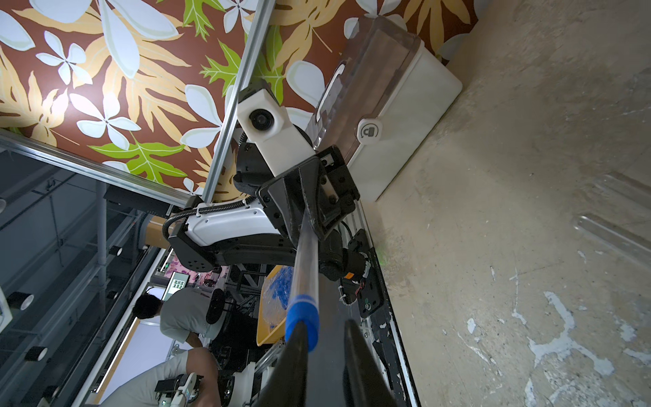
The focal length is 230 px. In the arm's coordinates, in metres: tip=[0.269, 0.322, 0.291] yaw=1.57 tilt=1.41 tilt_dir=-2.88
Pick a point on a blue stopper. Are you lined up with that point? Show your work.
Blue stopper: at (301, 313)
Where the gripper would land if lowered straight down: (325, 333)
Offset right in the image ≈ 0.001 m
Offset up in the image ≈ 0.005 m
Image right, in the arm's axes = (cos(yaw), sin(yaw)) = (cos(1.57), sin(1.57)) = (0.001, 1.000)
Image up, in the arm's axes = (-sin(yaw), cos(yaw)) = (-1.000, 0.001)
Move = offset right × image right + offset up × image up = 0.001 × (0.001, 1.000) + 0.005 × (-1.000, 0.001) = (-0.005, 0.001) m
Target = tip + move = (0.269, 0.322) + (-0.005, 0.001) = (0.264, 0.323) m
Distance to move = √((-0.005)² + 0.001²) = 0.005 m
Lined up (within 0.02 m)? 0.005 < 0.02, so yes
